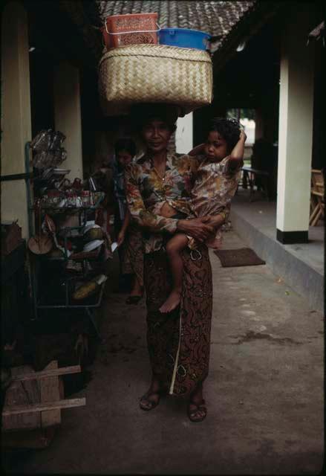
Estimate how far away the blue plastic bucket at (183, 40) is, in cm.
312.3
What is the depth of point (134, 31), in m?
3.14
